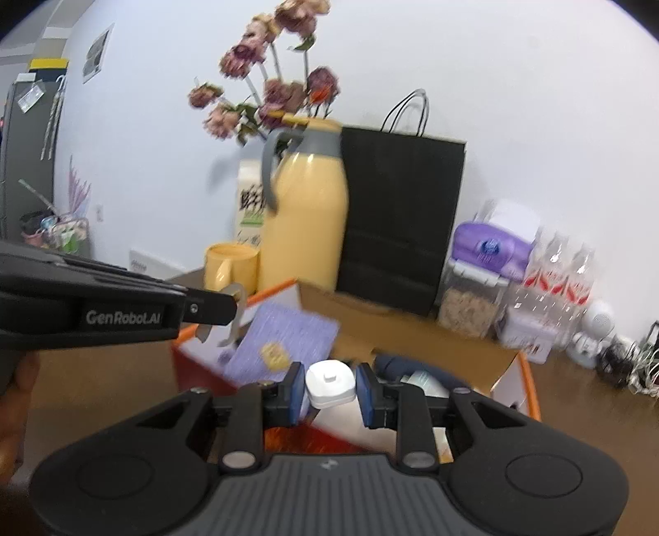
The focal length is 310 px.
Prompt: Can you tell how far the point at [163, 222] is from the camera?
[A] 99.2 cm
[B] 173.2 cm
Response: A

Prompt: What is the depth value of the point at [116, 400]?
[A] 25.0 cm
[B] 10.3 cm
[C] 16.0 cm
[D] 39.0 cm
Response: A

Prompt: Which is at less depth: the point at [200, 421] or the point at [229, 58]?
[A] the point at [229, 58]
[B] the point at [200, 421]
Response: B

